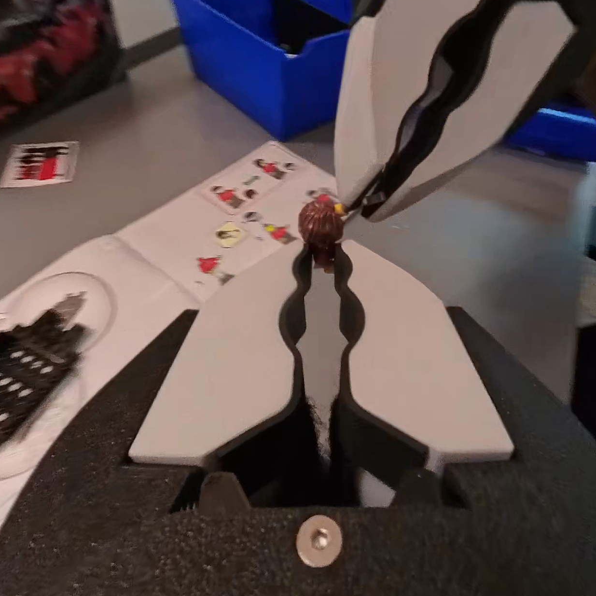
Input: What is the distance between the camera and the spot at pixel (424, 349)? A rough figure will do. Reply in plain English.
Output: Close to 3 in.
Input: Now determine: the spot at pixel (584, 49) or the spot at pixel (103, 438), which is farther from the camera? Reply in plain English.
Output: Looks like the spot at pixel (584, 49).
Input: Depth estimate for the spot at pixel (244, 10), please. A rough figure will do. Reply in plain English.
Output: About 19 in.
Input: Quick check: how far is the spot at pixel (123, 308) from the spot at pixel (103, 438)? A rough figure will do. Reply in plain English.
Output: 9 in
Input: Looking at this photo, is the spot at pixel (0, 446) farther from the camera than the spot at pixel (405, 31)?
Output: Yes
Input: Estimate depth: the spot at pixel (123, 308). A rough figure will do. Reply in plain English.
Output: 11 in, roughly.
